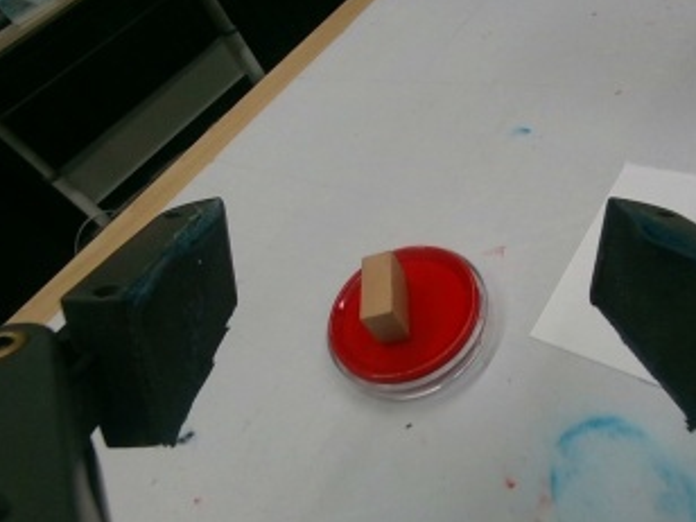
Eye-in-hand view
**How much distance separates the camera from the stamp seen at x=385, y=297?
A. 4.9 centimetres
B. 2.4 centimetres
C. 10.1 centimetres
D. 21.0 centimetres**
D

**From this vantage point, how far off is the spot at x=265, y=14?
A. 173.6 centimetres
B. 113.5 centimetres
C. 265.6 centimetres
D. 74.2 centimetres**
A

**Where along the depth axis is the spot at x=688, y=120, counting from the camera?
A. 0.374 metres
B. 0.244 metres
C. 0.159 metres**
B

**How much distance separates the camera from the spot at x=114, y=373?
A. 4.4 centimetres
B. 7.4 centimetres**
B

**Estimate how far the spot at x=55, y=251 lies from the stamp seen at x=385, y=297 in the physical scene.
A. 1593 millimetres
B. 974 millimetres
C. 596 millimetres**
A

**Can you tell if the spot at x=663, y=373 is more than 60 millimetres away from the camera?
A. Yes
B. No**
A

